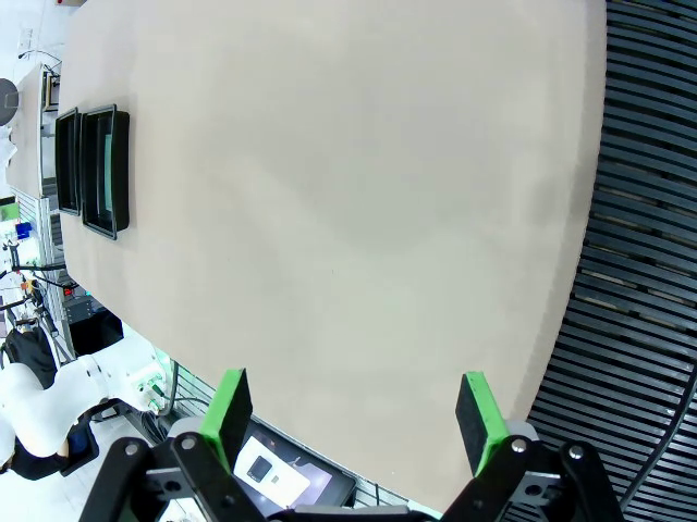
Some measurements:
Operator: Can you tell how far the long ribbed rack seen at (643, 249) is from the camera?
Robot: 17.0 centimeters.
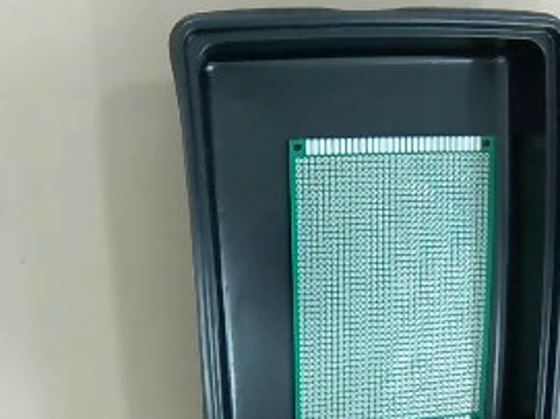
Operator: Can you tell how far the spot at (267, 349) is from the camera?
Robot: 27.9 centimeters.
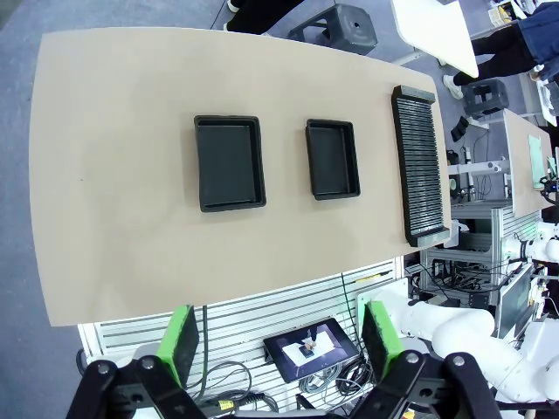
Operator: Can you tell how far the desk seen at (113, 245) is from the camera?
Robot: 53.8 centimeters.
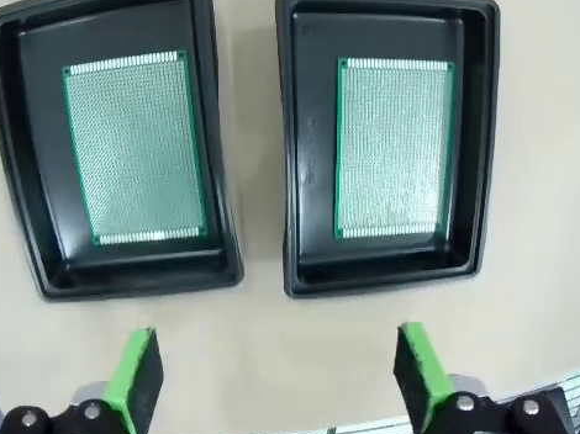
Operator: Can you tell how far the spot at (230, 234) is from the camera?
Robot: 26.3 centimeters.
